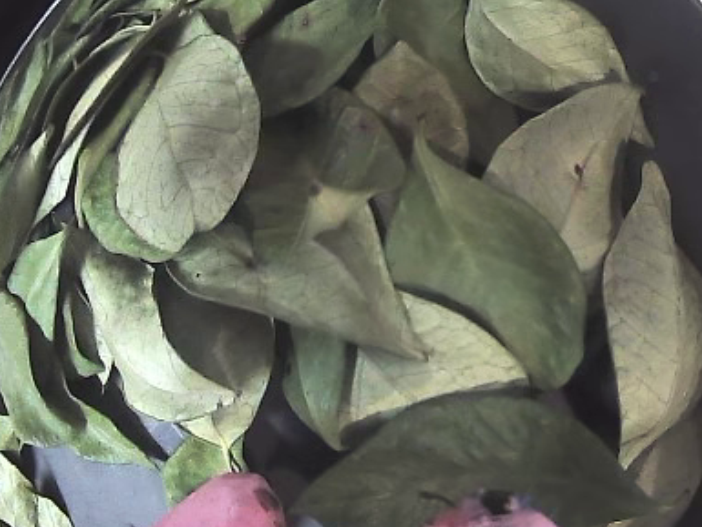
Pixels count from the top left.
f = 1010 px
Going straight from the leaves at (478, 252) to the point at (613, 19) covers 4.0 centimetres.
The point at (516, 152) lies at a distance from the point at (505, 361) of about 2.8 centimetres.
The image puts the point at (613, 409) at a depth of 12.2 centimetres.
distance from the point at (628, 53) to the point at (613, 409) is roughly 4.8 centimetres
